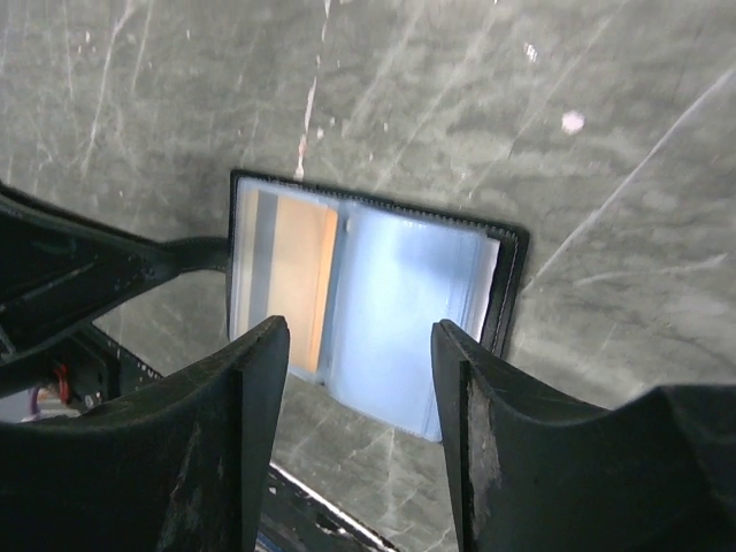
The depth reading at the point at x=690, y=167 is 14.4 cm.
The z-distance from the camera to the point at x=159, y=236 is 29.4 cm.
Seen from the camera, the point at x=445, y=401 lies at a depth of 13.2 cm.
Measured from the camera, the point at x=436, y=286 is 18.7 cm away.
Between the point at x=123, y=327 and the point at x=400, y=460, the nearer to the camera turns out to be the point at x=400, y=460.
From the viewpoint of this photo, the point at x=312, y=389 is 24.9 cm away.
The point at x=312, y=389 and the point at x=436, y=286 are 10.4 cm apart.
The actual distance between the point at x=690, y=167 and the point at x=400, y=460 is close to 17.7 cm.
